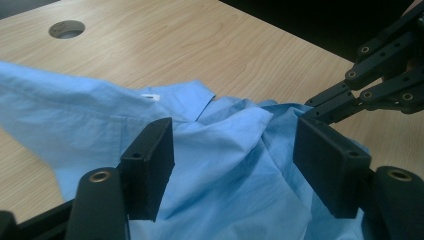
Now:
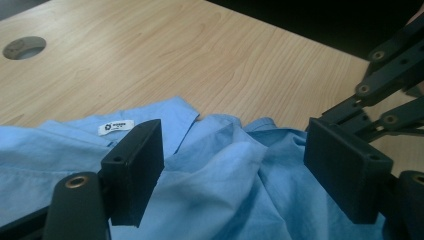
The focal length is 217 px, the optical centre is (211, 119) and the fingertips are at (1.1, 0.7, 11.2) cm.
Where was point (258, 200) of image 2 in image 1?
[261, 158]
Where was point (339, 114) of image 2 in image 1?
[330, 93]
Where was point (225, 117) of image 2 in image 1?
[237, 99]
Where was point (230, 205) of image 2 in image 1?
[242, 148]
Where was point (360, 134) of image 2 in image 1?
[345, 106]
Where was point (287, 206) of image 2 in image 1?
[284, 164]
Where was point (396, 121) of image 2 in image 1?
[372, 95]
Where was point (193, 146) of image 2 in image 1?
[210, 117]
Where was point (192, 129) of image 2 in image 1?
[209, 106]
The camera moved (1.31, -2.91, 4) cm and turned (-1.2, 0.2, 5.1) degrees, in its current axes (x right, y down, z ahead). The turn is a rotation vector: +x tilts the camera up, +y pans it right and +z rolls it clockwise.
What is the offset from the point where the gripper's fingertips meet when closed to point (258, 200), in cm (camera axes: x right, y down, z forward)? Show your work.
Match in image 1: (261, 158)
Lens distortion: small
Corrected for the turn = (261, 158) rotated by (1.2, -0.2, -5.1) degrees = (263, 149)
Parallax in y = 149 − 200 = -51 px
Pixels from centre = 149 − 119 = 30 px
Depth = (focal length × move down − pixels from centre × move ahead) / parallax = (217 × (-2.91) − 30 × 4) / (-51) = (-631.47 − 120) / (-51) = -751.47 / (-51) = 14.7 cm
Right of the camera = (x − centre x) × depth / focal length = (258 − 211) × 14.7 / 217 = 3.2 cm
Down from the camera = (y − centre y) × depth / focal length = (200 − 119) × 14.7 / 217 = 5.5 cm
Offset = (right, down, depth) − fingertips = (3.2, 5.5, 14.7) − (1.1, 0.7, 11.2) = (2.1, 4.8, 3.5) cm
Between the fingers? no
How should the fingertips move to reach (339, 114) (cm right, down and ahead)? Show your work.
Match in image 1: (330, 93)
Lens distortion: small
Corrected for the turn = (330, 93) rotated by (1.2, -0.2, -5.1) degrees = (326, 78)
Parallax in y = 78 − 114 = -36 px
Pixels from centre = 78 − 119 = -41 px
Depth = (focal length × move down − pixels from centre × move ahead) / parallax = (217 × (-2.91) − (-41) × 4) / (-36) = (-631.47 − (-164)) / (-36) = -467.47 / (-36) = 13.0 cm
Right of the camera = (x − centre x) × depth / focal length = (339 − 211) × 13.0 / 217 = 7.7 cm
Down from the camera = (y − centre y) × depth / focal length = (114 − 119) × 13.0 / 217 = -0.3 cm
Offset = (right, down, depth) − fingertips = (7.7, -0.3, 13.0) − (1.1, 0.7, 11.2) = (6.6, -1.0, 1.8) cm
Between the fingers? no
